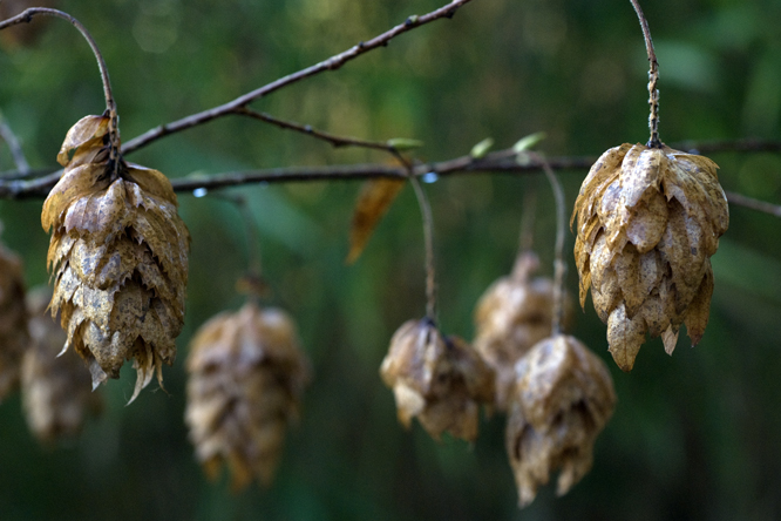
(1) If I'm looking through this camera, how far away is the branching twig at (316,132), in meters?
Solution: 0.162 m
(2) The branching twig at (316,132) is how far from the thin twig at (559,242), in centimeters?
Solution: 4.8 cm
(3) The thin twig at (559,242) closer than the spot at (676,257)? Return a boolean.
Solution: False
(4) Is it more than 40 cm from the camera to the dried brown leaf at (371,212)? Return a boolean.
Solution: False
